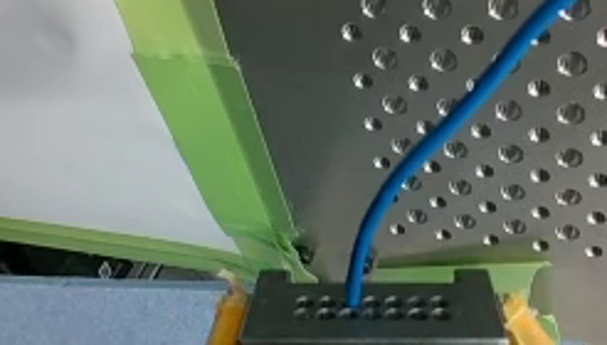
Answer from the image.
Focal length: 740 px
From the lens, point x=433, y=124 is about 271 mm away.
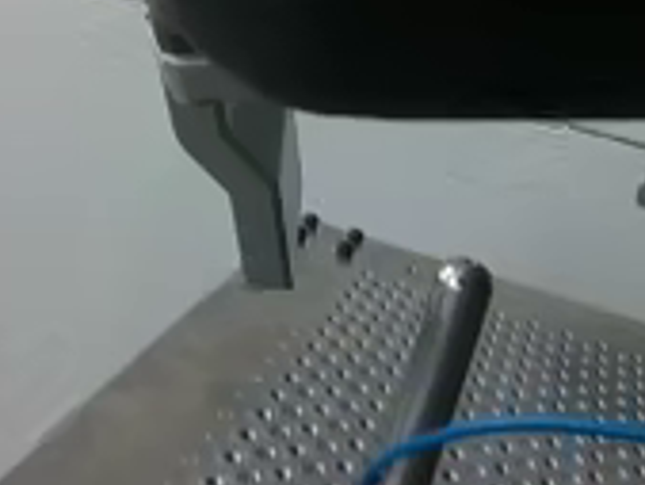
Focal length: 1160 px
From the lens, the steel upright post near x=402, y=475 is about 234 mm away.
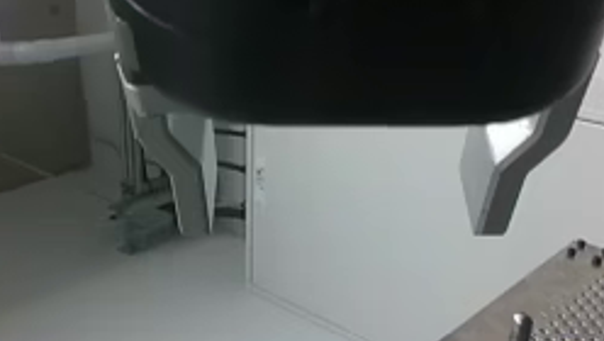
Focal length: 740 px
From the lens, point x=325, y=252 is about 1853 mm away.
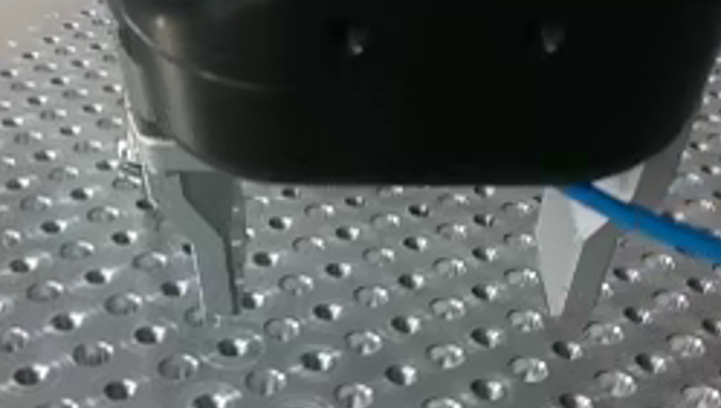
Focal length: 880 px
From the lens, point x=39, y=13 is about 396 mm away.
